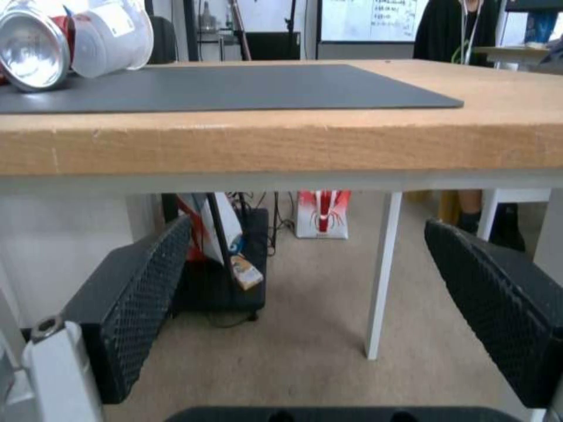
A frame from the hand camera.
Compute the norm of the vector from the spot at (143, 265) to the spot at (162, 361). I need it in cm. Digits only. 102.5
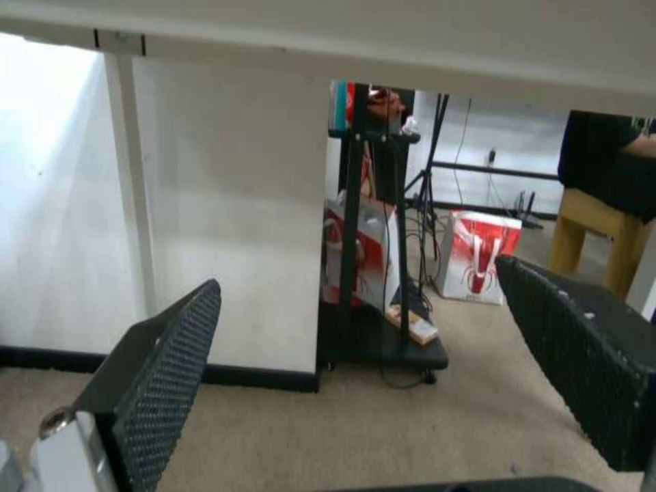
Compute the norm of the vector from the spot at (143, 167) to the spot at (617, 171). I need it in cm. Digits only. 195.9
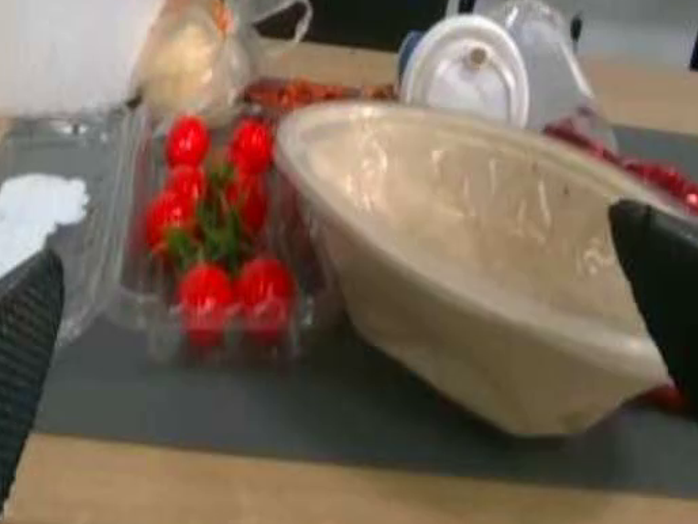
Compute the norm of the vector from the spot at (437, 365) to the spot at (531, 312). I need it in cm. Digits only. 6.9
